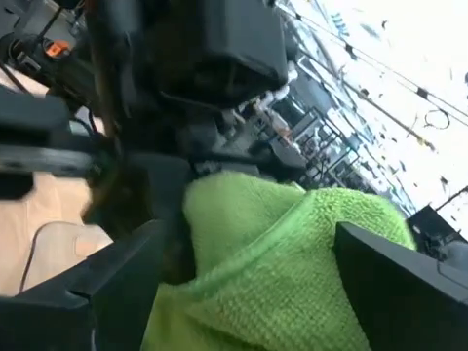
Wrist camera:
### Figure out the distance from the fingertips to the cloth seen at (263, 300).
2.4 centimeters

